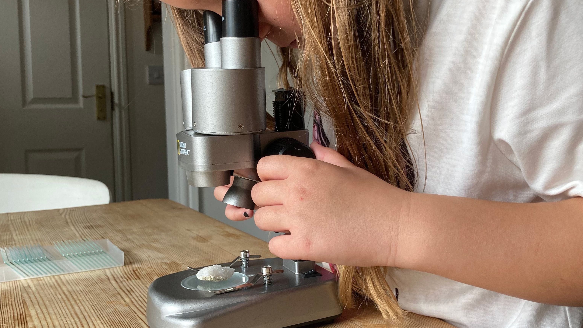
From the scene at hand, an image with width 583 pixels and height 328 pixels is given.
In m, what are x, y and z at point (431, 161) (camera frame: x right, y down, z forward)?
(0.15, 0.00, 0.60)

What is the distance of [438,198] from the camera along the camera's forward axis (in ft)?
1.62

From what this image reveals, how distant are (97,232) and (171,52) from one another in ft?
5.99

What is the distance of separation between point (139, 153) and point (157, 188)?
276mm

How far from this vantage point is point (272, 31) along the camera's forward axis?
0.68 m

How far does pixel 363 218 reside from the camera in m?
0.49

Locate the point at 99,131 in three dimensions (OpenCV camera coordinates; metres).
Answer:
(-1.21, -0.20, 3.40)

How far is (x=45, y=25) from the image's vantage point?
3.15 meters

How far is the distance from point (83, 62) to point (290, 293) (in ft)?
10.2

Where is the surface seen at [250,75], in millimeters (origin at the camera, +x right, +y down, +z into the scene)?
(-38, -83, 505)

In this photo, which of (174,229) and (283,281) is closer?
(283,281)

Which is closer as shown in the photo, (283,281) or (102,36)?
(283,281)

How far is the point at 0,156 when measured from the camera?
10.2 feet

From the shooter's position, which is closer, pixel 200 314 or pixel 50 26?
pixel 200 314

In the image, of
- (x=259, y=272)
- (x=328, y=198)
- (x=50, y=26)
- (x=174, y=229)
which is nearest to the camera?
(x=328, y=198)

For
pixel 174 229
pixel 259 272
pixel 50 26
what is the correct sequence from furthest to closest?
pixel 50 26 → pixel 174 229 → pixel 259 272

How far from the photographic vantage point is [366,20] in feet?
1.79

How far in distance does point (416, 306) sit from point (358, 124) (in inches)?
8.2

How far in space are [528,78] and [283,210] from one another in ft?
0.84

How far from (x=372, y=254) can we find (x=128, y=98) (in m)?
3.24

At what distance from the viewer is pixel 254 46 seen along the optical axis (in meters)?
0.52

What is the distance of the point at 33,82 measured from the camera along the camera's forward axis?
3.16m

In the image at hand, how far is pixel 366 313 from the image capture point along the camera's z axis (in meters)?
0.59
